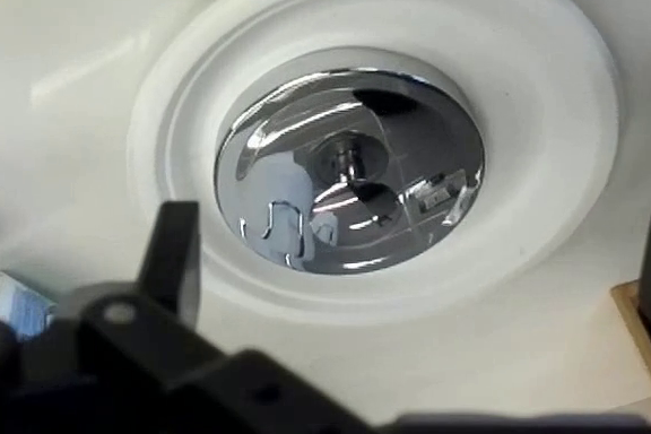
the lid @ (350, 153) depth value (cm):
39
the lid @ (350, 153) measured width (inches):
5
